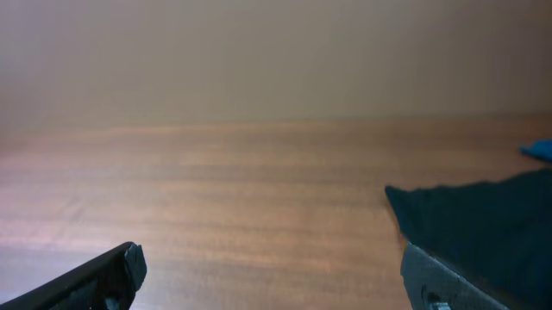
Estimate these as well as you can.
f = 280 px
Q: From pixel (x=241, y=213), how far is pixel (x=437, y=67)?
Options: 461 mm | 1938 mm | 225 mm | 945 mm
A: 461 mm
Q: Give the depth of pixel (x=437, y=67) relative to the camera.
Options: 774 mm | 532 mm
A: 532 mm
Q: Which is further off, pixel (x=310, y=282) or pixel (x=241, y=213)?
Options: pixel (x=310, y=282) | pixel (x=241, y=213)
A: pixel (x=241, y=213)
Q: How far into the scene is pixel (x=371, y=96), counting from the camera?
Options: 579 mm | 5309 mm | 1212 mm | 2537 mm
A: 579 mm
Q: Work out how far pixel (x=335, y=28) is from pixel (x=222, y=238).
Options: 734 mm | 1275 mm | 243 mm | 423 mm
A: 423 mm
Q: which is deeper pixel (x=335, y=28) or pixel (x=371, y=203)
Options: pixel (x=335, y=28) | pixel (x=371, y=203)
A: pixel (x=335, y=28)
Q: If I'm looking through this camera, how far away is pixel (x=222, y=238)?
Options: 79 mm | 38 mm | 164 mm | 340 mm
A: 340 mm
